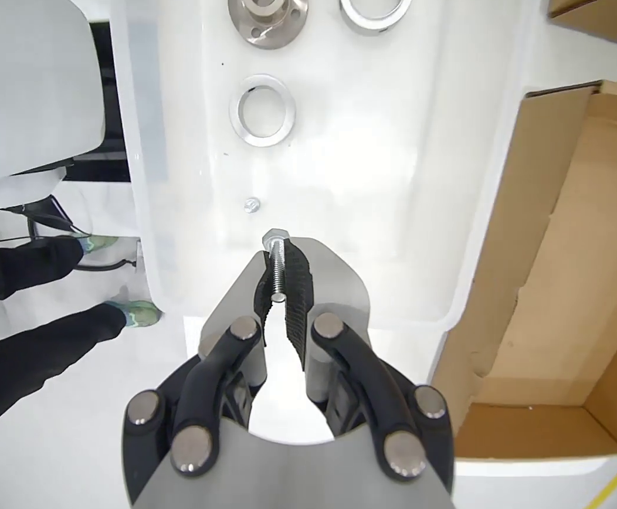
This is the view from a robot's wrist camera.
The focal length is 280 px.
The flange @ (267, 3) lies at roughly 7 inches from the camera.
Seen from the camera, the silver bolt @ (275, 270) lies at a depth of 5 inches.
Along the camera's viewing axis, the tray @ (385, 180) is 9 inches out.
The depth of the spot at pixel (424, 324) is 7 inches.
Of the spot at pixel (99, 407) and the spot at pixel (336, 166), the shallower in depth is the spot at pixel (336, 166).
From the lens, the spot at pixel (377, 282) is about 11 inches away.
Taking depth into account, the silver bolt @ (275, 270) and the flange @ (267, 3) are 7 inches apart.
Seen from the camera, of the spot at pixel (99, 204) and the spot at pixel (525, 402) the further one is the spot at pixel (99, 204).
